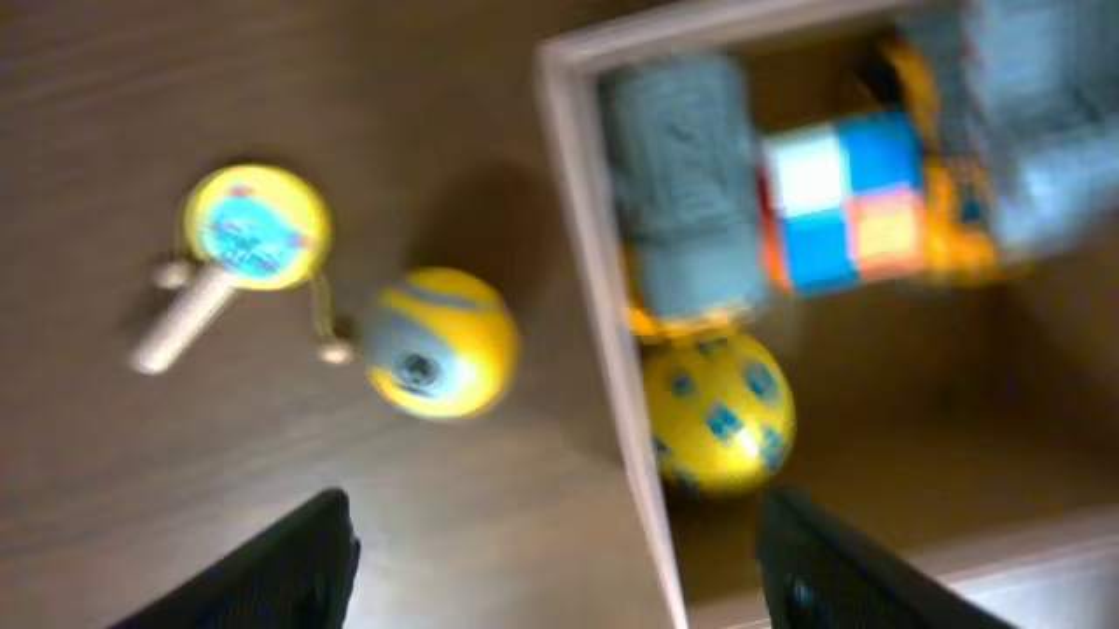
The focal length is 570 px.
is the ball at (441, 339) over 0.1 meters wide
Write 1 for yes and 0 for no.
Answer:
0
